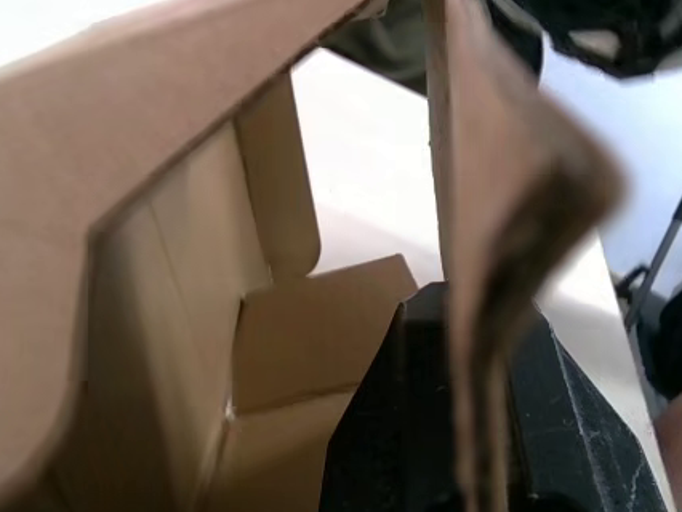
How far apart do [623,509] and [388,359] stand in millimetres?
30

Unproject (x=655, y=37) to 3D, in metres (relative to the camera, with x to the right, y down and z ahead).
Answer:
(0.121, -0.084, 0.232)

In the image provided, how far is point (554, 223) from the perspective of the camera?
0.061 m

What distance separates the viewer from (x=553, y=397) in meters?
0.067

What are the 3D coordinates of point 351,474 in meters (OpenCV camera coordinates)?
(0.001, 0.022, 0.063)

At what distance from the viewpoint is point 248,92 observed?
59 millimetres

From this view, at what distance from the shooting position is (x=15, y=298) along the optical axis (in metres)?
0.069

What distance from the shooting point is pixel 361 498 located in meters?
0.061

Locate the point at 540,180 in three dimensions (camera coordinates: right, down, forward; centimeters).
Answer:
(2.0, -0.8, 6.1)

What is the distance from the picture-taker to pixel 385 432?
6.7cm

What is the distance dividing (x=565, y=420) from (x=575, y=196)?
2.4 cm

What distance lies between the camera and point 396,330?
8.0 cm

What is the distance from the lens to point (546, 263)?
0.206 ft

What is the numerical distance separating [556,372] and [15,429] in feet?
0.195

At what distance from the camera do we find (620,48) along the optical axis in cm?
23.9

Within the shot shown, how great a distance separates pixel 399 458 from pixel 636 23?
0.225 m
